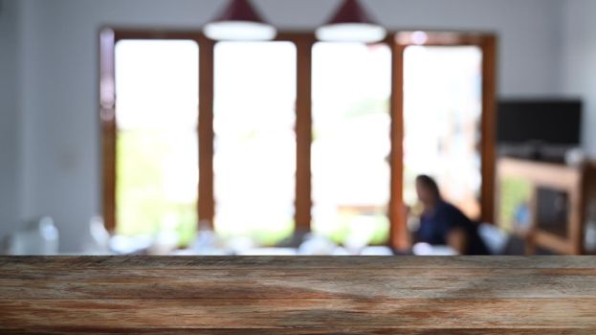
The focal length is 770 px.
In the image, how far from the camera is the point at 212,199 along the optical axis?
5.73 metres

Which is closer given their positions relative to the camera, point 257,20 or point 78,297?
point 78,297

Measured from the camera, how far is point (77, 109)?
5.52m

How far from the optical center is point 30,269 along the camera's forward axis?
333 millimetres

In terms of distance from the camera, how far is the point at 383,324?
1.05 feet

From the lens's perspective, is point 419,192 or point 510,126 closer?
point 419,192

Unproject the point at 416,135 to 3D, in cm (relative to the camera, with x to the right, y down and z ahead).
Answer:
(91, -25, 591)

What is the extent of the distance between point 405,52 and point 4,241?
10.6ft

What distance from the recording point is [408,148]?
19.3 feet

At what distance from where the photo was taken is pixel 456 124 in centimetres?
594

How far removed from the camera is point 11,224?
4.81 metres

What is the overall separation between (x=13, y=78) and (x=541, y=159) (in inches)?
144

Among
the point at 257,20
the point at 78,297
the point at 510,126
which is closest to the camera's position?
the point at 78,297

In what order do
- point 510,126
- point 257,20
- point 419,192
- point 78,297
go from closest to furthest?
point 78,297 < point 257,20 < point 419,192 < point 510,126

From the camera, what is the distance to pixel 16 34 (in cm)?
495

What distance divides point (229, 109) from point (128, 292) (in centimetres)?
542

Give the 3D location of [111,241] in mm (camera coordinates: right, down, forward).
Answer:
(-1141, 454, 4695)

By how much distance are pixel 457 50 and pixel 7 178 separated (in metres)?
3.38

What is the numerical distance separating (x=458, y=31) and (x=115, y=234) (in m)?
2.96

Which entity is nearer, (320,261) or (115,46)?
(320,261)

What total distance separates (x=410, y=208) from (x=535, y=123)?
43.8 inches

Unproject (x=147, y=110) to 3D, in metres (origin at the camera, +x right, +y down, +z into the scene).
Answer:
(-1.11, -0.42, 5.67)

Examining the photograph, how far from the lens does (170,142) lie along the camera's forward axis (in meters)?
5.68
